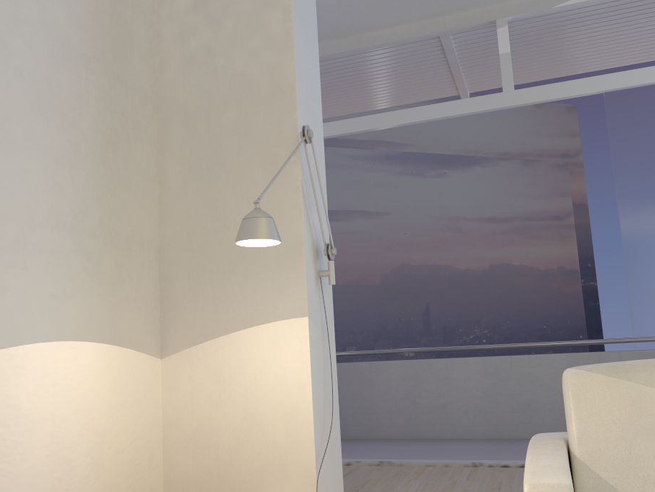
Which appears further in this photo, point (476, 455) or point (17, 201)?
point (476, 455)

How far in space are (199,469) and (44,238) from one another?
118 cm

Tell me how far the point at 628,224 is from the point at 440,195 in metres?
5.92

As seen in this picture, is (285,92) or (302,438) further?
(285,92)

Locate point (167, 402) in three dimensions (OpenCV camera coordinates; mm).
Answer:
(-707, 691, 2785)

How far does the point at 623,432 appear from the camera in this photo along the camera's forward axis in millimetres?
2228

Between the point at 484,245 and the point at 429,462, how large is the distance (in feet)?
20.8

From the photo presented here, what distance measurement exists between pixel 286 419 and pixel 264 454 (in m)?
0.17

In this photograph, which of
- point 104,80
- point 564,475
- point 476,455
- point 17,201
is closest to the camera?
point 564,475

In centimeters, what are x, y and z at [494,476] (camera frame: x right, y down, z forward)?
(116, 160, 443)

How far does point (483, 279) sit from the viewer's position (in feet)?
34.8

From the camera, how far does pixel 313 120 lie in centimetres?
297

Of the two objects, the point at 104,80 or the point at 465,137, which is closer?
the point at 104,80

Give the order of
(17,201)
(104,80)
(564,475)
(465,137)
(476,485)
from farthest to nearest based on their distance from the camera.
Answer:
1. (465,137)
2. (476,485)
3. (104,80)
4. (17,201)
5. (564,475)

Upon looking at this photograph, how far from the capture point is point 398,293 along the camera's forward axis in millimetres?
9981

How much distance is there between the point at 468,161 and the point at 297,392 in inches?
350

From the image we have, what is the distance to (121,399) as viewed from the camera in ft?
8.30

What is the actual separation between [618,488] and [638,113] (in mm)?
3418

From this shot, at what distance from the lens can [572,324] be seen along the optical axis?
11136mm

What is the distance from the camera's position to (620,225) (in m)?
4.71

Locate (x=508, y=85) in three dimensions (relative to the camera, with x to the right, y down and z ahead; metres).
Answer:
(1.43, -1.26, 5.07)

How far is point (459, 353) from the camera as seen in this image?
10213 mm

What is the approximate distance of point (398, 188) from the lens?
33.7 ft
